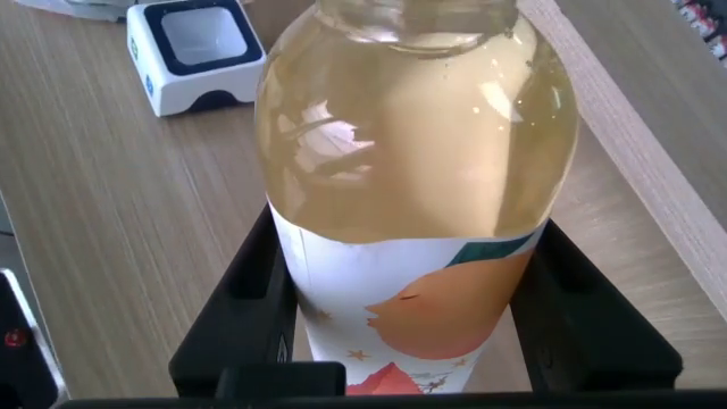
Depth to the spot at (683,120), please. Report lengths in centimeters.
About 23.8 cm from the camera.
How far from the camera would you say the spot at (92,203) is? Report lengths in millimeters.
Close to 319 mm.
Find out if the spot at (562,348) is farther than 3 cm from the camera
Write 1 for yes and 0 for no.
1
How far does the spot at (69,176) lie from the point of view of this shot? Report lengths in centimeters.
32.0 cm or so.
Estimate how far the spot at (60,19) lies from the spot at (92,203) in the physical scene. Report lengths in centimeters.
About 20.2 cm apart.
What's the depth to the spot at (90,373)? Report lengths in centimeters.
27.4 cm or so.
